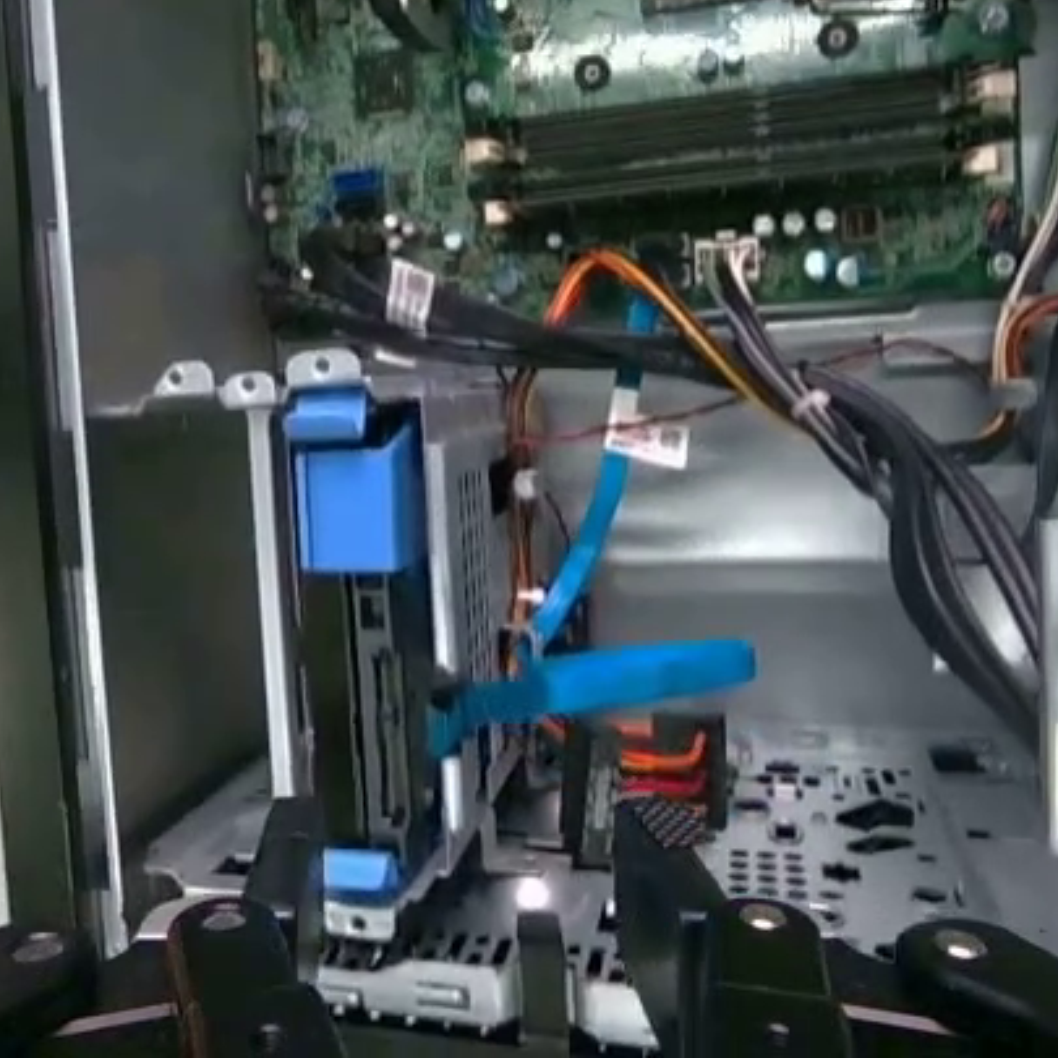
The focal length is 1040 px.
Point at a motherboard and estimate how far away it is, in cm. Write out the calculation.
Position in the image: (677, 37)
Endpoints: (257, 58), (1017, 58)
Size in the image = 1017 - 257 = 760 px
Actual size ≈ 24.2 cm
Depth = focal length * actual size / size in the image = 1040 * 24.2 / 760 = 33.1 cm
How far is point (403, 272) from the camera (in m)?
0.285
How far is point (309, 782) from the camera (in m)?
0.237
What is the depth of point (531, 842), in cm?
27.3
